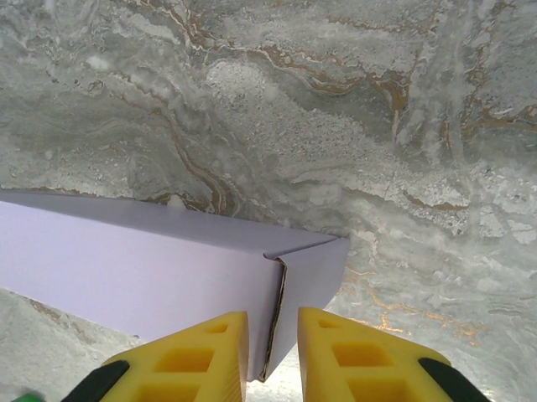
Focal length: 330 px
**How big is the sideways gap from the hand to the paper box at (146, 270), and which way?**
Close to 49 mm left.

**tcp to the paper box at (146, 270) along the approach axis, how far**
About 35 mm, forward only.

